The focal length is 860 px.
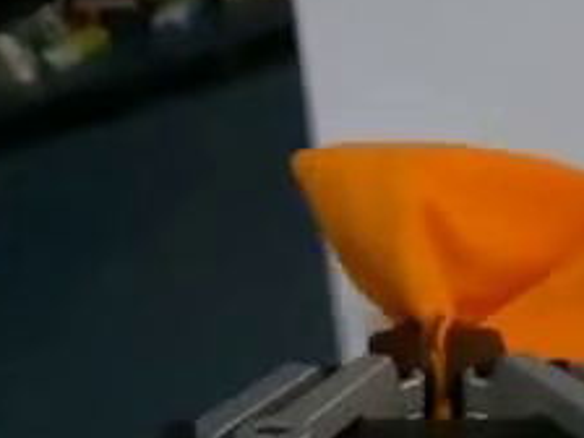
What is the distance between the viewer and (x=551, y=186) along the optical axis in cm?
28.1

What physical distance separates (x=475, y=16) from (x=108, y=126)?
164.3 cm

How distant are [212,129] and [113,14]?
36.5 cm

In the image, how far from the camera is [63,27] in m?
1.913

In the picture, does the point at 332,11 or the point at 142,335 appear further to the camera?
the point at 142,335

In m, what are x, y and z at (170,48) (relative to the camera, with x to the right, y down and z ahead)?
(-0.257, -0.369, 1.860)

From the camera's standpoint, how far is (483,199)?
0.903 ft

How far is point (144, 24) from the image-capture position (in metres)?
1.954

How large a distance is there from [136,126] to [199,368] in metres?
0.696

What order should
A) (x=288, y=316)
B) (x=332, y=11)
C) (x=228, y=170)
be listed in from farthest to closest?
(x=228, y=170) → (x=288, y=316) → (x=332, y=11)

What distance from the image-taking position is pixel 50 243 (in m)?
1.782

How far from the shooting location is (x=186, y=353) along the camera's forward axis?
1482 millimetres

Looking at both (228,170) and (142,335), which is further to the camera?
(228,170)

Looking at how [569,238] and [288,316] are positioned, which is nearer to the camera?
[569,238]

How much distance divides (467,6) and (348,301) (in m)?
0.188

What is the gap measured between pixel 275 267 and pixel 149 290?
0.237 metres

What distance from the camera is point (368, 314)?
0.322m

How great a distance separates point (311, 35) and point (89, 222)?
4.560ft

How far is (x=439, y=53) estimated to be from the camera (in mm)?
414

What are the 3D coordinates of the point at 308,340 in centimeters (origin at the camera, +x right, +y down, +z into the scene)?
(3.1, 19.3, 141.9)

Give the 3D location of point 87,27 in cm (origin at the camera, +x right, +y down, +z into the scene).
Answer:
(-45.1, -42.8, 193.4)

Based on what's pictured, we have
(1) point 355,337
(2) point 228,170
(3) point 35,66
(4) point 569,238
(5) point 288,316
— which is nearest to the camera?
(4) point 569,238

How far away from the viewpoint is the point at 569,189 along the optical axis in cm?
28.2
